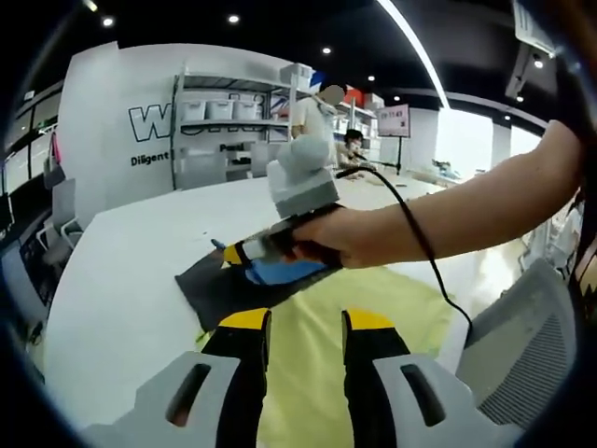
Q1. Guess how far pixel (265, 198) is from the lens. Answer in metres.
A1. 0.79

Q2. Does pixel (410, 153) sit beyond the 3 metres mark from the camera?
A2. yep

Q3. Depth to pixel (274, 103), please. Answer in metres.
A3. 2.81

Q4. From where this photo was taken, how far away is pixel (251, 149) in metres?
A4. 2.13

